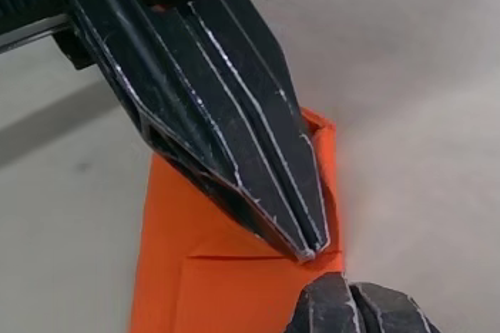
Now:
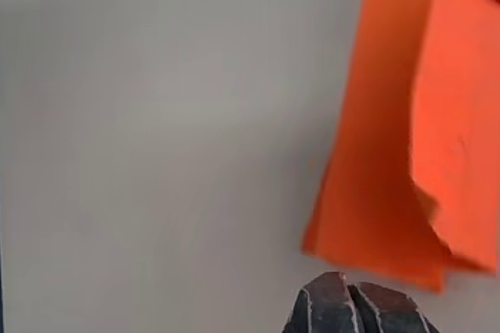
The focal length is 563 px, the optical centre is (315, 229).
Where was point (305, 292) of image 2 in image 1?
on the gripper
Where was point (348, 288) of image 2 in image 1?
on the gripper
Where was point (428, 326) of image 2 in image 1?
on the gripper
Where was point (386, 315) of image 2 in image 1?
on the gripper
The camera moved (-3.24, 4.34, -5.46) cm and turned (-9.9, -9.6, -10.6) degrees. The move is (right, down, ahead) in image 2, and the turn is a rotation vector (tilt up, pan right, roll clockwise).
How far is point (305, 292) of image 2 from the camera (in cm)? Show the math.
In image 1: it moves with the camera, so can't triangulate
Estimated depth ≈ 8.3 cm
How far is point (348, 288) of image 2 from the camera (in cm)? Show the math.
In image 1: it moves with the camera, so can't triangulate
Estimated depth ≈ 8.7 cm
